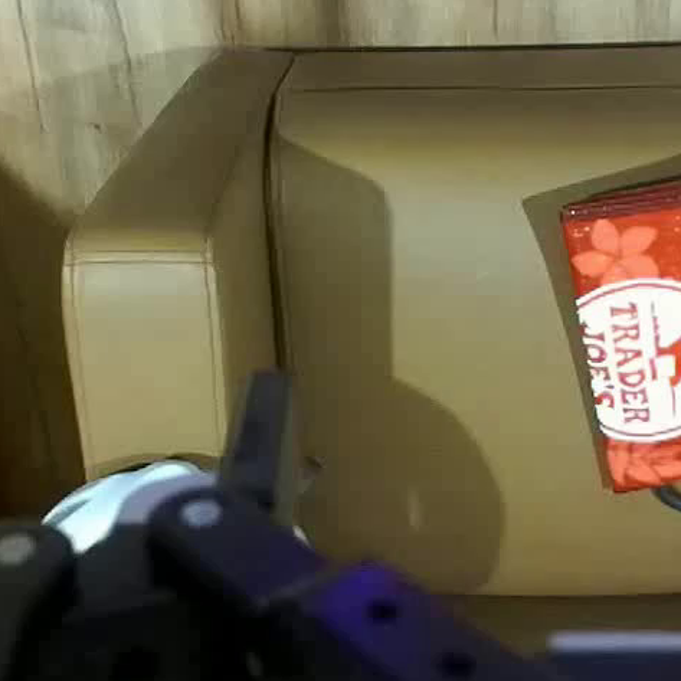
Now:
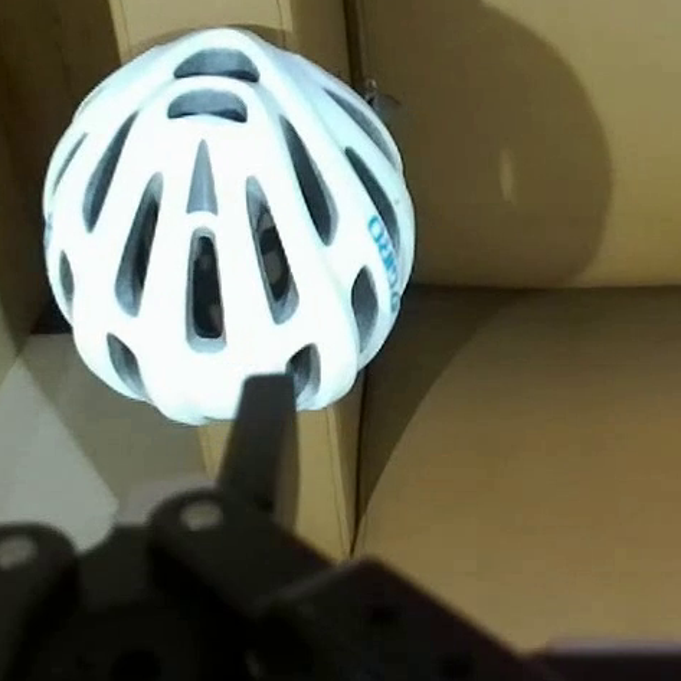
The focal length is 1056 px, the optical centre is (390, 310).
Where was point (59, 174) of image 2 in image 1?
hidden
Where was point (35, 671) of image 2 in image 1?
on the gripper
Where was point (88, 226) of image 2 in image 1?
hidden
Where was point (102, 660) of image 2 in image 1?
on the gripper
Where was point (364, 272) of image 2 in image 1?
hidden
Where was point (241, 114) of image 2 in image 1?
hidden
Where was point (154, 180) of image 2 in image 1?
hidden
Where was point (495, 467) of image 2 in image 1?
out of view
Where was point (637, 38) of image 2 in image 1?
[522, 410]
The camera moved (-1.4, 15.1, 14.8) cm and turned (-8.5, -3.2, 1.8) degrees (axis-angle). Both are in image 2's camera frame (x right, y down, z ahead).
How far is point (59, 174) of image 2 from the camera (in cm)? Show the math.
Same point in image 1: hidden, so can't triangulate
Depth by eye: about 57.8 cm
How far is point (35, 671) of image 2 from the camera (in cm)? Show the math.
Same point in image 1: it moves with the camera, so can't triangulate
Depth by eye: about 9.8 cm
